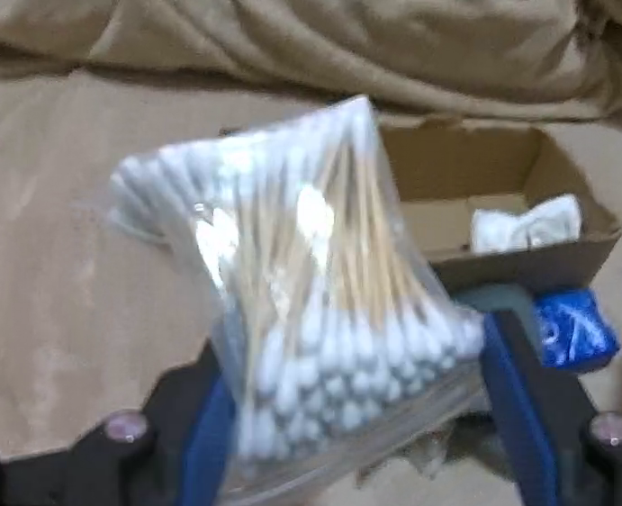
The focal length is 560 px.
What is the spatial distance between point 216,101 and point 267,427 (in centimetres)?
44.0

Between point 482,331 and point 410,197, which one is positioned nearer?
point 482,331

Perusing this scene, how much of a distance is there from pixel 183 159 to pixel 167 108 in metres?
0.401

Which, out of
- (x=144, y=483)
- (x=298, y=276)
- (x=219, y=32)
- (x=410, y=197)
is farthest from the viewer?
(x=219, y=32)

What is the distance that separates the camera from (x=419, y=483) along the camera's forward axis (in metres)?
0.281

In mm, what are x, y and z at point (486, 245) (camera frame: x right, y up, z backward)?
(114, 4, -348)

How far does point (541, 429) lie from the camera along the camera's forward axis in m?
0.079

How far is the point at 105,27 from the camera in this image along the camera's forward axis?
18.37 inches

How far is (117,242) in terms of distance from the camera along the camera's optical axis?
366 millimetres

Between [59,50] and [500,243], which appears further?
[59,50]

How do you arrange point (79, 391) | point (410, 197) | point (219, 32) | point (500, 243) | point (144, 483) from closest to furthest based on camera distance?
point (144, 483), point (79, 391), point (500, 243), point (410, 197), point (219, 32)

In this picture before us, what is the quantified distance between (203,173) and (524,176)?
1.243 feet

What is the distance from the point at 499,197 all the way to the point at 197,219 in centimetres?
37.5

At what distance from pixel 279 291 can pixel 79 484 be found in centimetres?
5.2

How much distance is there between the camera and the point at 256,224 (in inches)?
4.31

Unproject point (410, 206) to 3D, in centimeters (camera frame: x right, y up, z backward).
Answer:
(7.6, 3.5, -41.8)

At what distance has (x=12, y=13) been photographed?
0.443m

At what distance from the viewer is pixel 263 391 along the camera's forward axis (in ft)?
0.320

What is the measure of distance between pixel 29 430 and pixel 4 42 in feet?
1.330

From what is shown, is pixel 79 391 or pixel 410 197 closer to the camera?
pixel 79 391

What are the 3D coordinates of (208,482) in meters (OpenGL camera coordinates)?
(-0.017, -0.037, -0.083)

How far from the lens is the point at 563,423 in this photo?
7.8cm

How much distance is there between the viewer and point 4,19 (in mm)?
446
